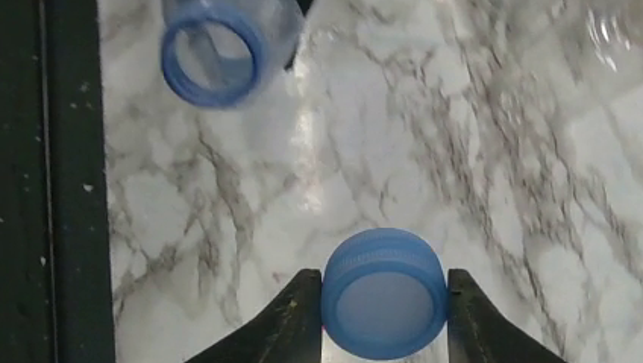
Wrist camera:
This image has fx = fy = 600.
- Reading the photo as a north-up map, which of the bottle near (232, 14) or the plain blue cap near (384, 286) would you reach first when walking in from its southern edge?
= the plain blue cap
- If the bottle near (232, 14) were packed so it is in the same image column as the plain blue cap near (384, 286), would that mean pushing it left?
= no
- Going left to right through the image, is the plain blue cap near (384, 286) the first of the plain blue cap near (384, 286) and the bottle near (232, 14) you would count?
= no
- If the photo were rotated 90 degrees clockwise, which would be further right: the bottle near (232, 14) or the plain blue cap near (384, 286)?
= the bottle
